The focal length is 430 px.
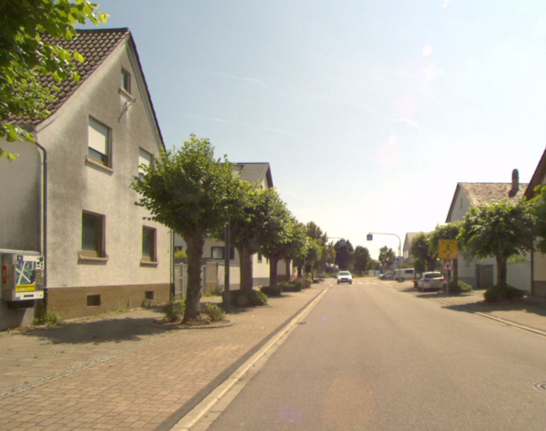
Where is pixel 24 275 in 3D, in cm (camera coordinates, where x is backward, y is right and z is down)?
(-1049, -539, 144)

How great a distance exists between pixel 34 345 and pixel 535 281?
75.4 ft

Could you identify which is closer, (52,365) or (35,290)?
(52,365)

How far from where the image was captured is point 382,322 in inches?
533

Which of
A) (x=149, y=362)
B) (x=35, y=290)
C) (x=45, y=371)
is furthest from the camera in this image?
(x=35, y=290)

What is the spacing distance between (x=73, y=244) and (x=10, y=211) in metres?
1.75

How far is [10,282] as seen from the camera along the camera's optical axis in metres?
10.1

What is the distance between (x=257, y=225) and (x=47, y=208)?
7343 mm

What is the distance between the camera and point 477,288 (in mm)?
32180

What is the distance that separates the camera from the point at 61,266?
12230mm

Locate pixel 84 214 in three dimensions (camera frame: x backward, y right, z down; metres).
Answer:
(-13.37, -5.17, 0.09)

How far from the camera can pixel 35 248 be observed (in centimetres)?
1136

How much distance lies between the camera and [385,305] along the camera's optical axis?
1980 cm

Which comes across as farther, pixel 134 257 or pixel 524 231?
pixel 524 231

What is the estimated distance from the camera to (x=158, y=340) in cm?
1013

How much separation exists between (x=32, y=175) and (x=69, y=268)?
2561 millimetres

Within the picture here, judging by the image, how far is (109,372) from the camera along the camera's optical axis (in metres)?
7.11

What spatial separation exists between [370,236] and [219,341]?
46.2 metres

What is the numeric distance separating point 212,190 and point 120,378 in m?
5.76

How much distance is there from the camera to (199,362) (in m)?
7.72

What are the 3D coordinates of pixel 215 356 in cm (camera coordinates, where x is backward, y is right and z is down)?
(-833, -105, 278)

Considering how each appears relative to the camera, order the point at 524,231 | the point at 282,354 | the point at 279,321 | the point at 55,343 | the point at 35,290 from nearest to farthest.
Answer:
the point at 282,354 → the point at 55,343 → the point at 35,290 → the point at 279,321 → the point at 524,231

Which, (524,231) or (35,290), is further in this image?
(524,231)
